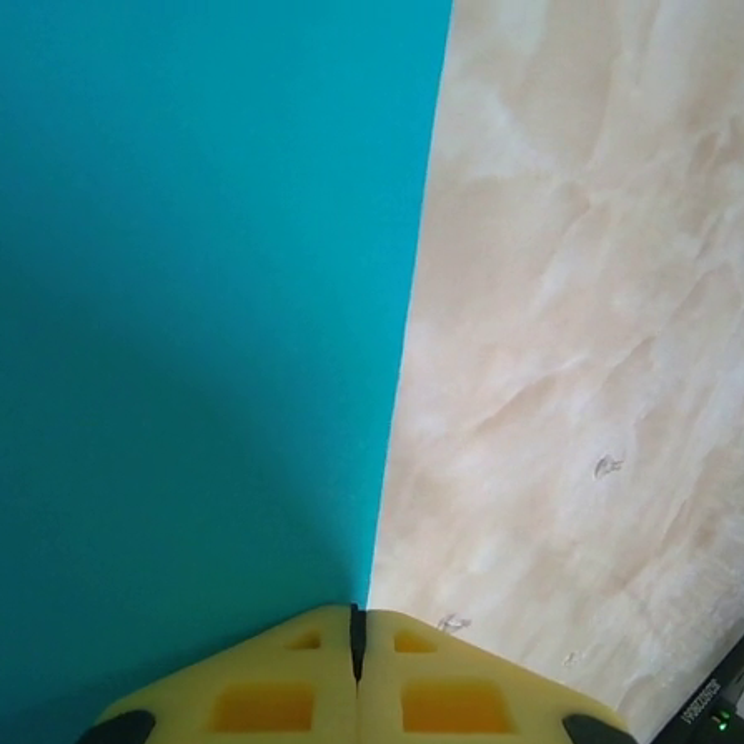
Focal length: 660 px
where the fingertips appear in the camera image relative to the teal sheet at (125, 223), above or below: below
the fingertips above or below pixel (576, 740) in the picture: above
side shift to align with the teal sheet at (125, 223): left by 2 centimetres
